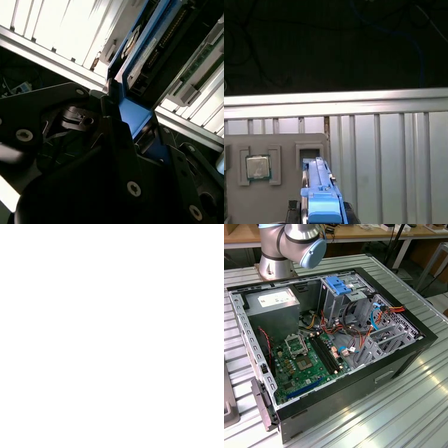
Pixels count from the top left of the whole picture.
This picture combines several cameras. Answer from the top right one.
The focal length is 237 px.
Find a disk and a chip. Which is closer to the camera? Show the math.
Disk: at (321, 197), depth ~ 12.9 cm
Chip: at (259, 166), depth ~ 34.8 cm
Depths: 12.9 < 34.8
Closer to the camera: disk
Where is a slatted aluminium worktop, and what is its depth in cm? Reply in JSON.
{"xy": [413, 171], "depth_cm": 37.2}
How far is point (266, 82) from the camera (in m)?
1.186
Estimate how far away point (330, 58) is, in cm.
119.3
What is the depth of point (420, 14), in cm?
120.0
